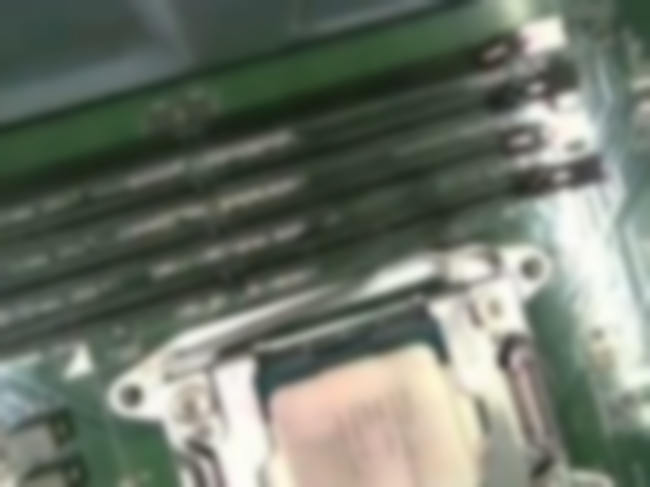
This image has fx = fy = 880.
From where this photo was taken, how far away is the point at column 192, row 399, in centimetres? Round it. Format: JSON {"value_cm": 19}
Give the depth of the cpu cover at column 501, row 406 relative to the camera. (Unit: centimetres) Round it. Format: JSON {"value_cm": 20}
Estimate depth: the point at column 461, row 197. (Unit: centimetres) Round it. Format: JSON {"value_cm": 20}
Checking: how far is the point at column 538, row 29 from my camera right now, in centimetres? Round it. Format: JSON {"value_cm": 18}
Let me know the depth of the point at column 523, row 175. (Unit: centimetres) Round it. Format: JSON {"value_cm": 20}
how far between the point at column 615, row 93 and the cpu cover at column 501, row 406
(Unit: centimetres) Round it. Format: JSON {"value_cm": 8}
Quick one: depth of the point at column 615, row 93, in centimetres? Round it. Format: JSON {"value_cm": 20}
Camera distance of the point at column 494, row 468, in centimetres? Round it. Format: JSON {"value_cm": 20}
